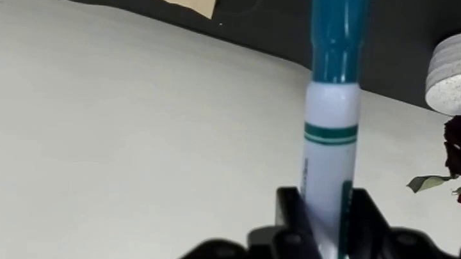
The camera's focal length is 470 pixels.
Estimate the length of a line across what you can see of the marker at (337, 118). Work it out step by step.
Physical size: about 1.6 cm
Endpoints: (305, 115), (358, 120)
Size in pixels = sqrt((358 - 305)^2 + (120 - 115)^2) = 53 px
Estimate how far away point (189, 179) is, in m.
0.580
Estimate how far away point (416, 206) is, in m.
0.651
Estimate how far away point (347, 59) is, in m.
0.138
